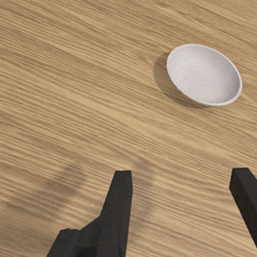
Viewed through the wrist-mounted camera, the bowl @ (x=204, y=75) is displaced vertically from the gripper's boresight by 2.0 cm up.
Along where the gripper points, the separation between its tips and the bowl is 16.4 cm.
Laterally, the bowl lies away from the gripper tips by 4.7 cm right.
